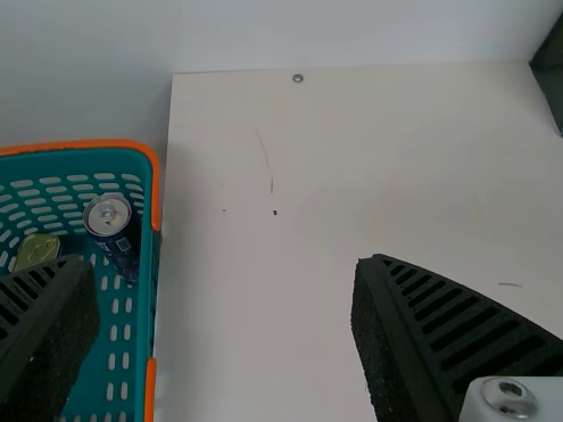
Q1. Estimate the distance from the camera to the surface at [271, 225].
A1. 496 millimetres

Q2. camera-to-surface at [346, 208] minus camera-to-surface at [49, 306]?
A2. 415 millimetres

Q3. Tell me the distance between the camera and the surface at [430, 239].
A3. 491 millimetres

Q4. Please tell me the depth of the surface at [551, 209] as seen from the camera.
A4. 511 millimetres

